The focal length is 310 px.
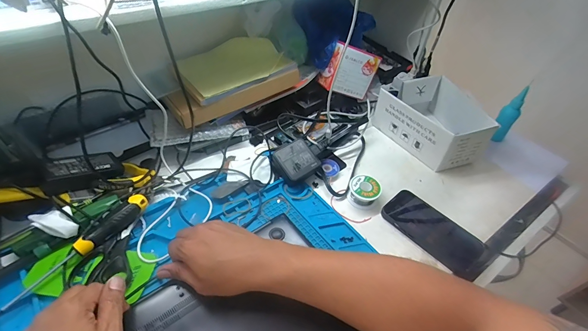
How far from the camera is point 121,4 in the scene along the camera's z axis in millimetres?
363

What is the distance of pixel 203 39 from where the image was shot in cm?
58.7

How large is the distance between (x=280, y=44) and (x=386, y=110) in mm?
263

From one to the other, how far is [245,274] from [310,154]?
0.841 ft

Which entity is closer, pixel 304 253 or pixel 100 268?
pixel 304 253

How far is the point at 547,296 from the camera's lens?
126.9 centimetres

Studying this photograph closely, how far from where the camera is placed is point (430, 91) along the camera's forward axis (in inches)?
26.13

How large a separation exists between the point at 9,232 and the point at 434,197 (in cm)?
67.8

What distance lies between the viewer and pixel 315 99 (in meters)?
0.689

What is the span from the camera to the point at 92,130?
600 millimetres

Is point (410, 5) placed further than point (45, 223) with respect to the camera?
Yes

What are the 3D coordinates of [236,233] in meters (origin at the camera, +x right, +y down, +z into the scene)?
(-0.070, 0.083, 0.375)

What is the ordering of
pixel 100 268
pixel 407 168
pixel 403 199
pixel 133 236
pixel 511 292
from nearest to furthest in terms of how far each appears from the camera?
1. pixel 100 268
2. pixel 133 236
3. pixel 403 199
4. pixel 407 168
5. pixel 511 292

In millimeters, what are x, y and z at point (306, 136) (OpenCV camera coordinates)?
(26, -58, 617)

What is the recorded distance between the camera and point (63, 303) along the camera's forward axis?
305mm

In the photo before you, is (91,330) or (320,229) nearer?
(91,330)

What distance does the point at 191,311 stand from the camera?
1.220 ft

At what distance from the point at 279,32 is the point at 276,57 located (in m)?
0.067

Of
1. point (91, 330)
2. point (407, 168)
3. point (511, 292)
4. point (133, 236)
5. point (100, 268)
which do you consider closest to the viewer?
point (91, 330)

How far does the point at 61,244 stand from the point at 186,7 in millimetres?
367

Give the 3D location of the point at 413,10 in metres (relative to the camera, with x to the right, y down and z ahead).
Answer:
(0.291, -0.379, 0.749)

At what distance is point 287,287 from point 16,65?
54.1cm

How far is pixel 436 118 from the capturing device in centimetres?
69.8
